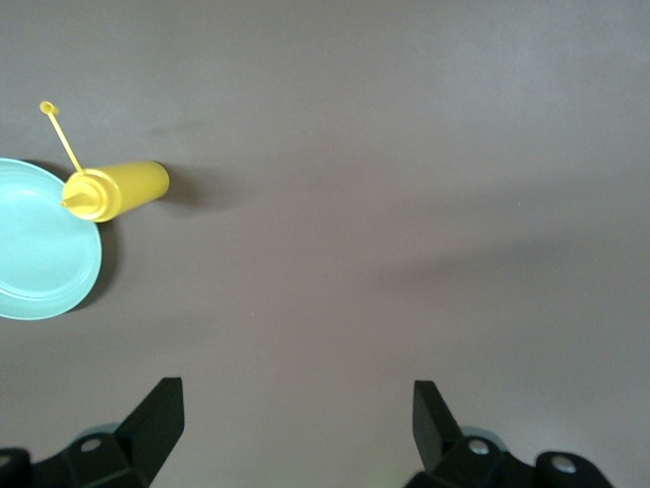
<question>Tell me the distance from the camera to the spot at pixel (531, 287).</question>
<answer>544 millimetres</answer>
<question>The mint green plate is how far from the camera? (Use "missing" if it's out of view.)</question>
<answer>488 millimetres</answer>
